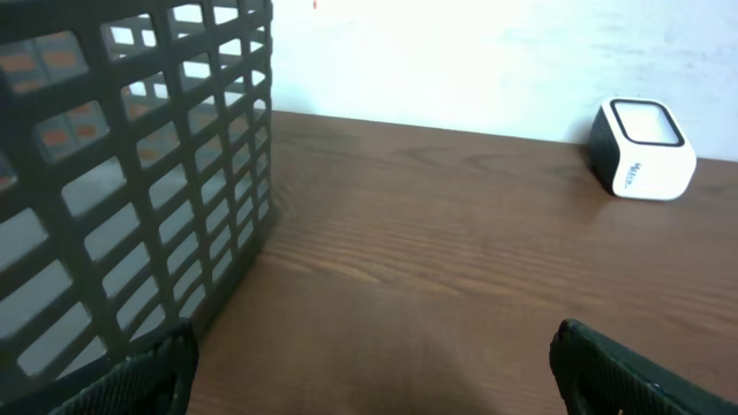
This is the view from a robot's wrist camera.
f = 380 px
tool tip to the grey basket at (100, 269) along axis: 0.048 m
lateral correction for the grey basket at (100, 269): Left
